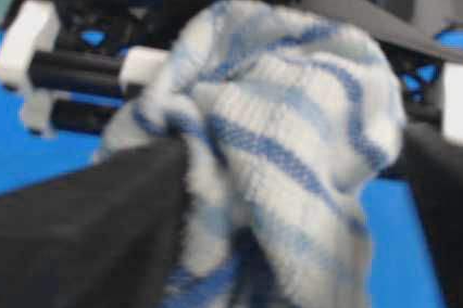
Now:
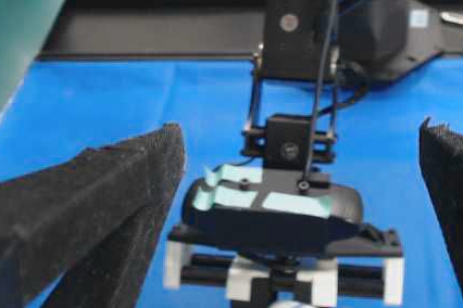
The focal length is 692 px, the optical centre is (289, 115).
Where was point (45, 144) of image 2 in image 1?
[6, 134]
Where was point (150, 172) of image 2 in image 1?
on the gripper
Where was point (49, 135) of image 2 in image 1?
[12, 122]
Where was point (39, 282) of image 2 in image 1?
on the gripper
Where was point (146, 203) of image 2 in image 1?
on the gripper
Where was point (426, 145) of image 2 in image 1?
on the gripper
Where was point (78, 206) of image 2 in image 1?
on the gripper
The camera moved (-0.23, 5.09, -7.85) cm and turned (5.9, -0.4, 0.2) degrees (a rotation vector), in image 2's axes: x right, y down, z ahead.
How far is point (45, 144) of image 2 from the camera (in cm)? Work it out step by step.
In image 1: (6, 134)
Lens distortion: small
With the camera's turn undone = (6, 134) rotated by (-5.9, 0.4, -0.2) degrees = (10, 207)
Parallax in y = 207 − 144 = 63 px
Pixels from centre = 207 − 115 = 92 px
Depth = (focal length × move down − pixels from centre × move ahead) / parallax = (692 × 5.09 − 92 × (-7.85)) / 63 = (3522.28 − (-722.2)) / 63 = 4244.48 / 63 = 67.4 cm
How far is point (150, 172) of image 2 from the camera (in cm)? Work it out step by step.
In image 1: it moves with the camera, so can't triangulate
Estimated depth ≈ 14.0 cm
